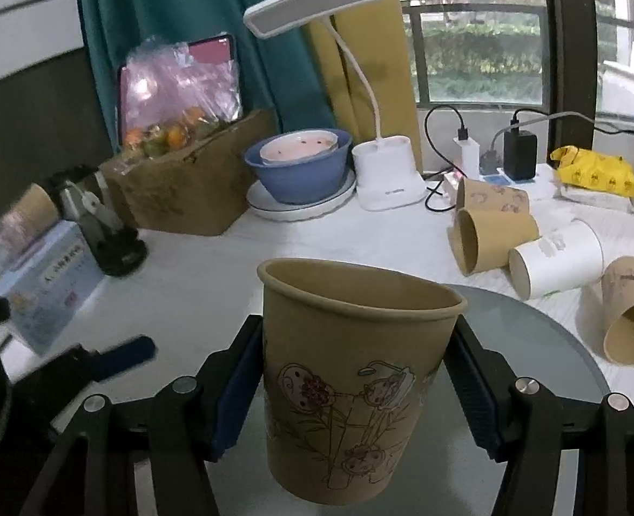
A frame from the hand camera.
Where in the image can you see the white table?
(187,278)

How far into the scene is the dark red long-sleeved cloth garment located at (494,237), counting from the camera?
not found

What depth does the camera see the surface at (610,196) at?
32.6 cm

From where this photo was taken, how far away is the surface at (418,373)?
8.7 cm

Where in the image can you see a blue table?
not in view

